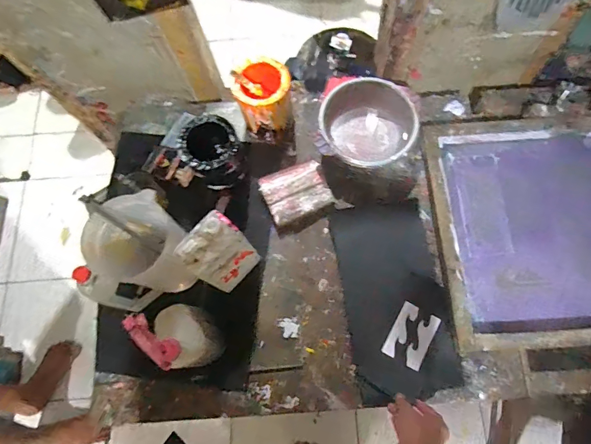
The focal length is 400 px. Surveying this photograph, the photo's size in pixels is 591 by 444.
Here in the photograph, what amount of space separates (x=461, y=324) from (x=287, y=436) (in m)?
0.838

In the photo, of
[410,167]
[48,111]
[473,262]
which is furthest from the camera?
[48,111]

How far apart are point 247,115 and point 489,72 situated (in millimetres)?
623

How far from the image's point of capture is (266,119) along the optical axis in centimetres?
83.0

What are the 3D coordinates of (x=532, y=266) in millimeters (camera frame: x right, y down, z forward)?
(469, 88, 763)

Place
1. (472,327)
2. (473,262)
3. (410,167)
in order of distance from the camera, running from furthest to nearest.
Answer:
(410,167) > (473,262) > (472,327)

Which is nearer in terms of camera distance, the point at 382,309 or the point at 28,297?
the point at 382,309

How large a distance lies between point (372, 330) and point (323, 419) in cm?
68.5

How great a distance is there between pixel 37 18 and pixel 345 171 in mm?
636

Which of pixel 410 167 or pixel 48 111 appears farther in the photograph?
pixel 48 111

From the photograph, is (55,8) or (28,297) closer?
(55,8)

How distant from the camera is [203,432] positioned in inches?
52.97

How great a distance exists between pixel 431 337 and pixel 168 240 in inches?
19.18

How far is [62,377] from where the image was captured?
1456mm

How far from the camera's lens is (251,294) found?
80.5 cm

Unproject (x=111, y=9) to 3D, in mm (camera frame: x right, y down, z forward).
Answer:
(-316, -365, 723)

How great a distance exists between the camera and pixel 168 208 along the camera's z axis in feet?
2.881

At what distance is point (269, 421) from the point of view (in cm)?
132.0

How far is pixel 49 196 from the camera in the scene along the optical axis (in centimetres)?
168.9

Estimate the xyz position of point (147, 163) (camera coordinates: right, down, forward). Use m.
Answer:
(-0.314, -0.124, 0.891)

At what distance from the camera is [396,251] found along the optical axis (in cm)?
77.2

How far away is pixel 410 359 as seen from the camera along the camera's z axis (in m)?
0.710

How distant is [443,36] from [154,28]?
0.599 m
